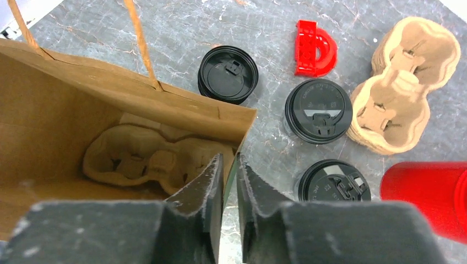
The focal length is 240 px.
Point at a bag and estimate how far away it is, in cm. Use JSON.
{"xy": [70, 95], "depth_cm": 27.0}
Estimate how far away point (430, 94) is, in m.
0.424
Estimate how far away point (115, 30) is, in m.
0.432
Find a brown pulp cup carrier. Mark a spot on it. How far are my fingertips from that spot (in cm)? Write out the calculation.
Where the fingertips would meet: at (229, 159), depth ≈ 15.0 cm
Brown pulp cup carrier: at (417, 53), depth ≈ 39.0 cm
Ahead = object depth − fingertip depth = 39.0 − 15.0 = 24.0 cm
Right of the fingertips ≈ 30.8 cm
Down from the fingertips ≈ -14.8 cm
Distance = √(ahead² + right² + down²) = √(24.0² + 30.8² + (-14.8)²) = 41.8 cm
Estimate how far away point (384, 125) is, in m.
0.379
